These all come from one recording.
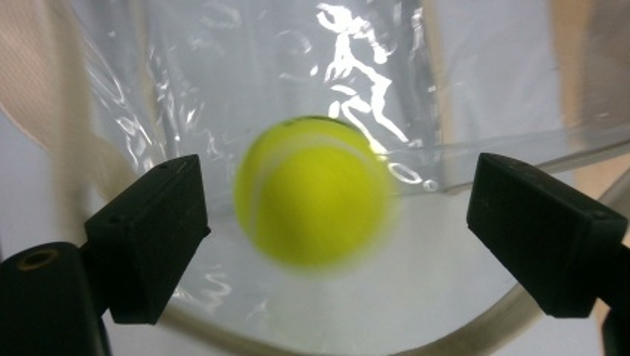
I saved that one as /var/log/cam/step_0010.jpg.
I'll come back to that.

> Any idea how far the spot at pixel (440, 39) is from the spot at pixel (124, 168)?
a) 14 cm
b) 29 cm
b
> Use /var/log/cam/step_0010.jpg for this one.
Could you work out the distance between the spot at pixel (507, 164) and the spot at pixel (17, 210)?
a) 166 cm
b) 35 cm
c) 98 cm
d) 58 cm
b
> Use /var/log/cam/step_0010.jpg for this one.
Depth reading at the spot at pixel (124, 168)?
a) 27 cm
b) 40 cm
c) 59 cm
a
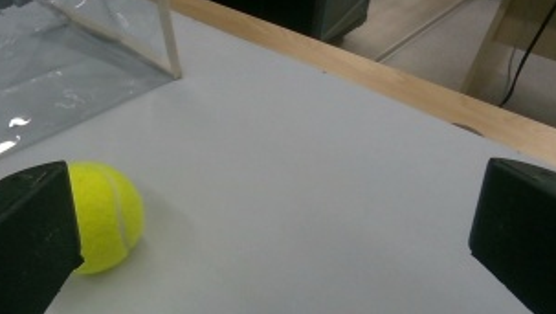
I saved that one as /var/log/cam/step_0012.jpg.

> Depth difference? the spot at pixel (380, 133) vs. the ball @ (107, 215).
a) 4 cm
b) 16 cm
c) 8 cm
b
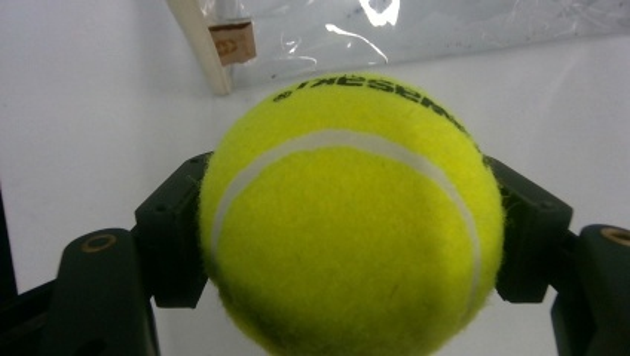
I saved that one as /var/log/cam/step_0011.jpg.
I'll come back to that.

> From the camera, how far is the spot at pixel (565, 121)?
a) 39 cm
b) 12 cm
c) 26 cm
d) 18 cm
d
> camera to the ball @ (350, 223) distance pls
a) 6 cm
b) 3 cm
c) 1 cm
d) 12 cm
a
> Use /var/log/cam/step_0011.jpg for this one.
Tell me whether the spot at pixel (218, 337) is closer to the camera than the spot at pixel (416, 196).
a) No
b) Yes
a
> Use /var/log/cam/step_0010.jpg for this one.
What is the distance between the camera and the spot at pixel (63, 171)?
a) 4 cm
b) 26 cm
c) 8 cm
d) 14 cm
b
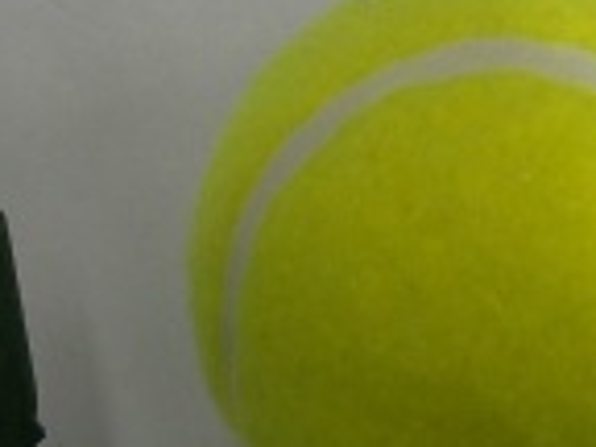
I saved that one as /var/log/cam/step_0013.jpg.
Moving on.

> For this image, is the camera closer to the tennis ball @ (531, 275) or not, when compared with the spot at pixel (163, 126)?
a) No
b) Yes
b
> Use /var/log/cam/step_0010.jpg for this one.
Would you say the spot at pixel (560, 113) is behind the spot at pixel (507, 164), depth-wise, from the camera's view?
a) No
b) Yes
b
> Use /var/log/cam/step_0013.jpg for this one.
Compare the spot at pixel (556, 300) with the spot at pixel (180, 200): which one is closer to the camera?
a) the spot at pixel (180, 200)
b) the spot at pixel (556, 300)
b
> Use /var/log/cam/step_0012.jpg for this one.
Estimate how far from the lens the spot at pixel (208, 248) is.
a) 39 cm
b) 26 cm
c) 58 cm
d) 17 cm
b
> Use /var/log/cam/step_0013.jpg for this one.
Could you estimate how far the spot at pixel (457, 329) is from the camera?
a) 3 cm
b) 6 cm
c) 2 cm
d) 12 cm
b
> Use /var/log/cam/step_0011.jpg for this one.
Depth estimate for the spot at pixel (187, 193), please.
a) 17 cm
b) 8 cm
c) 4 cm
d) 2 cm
b
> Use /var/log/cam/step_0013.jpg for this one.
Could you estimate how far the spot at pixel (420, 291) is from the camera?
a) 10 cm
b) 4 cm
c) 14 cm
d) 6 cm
d
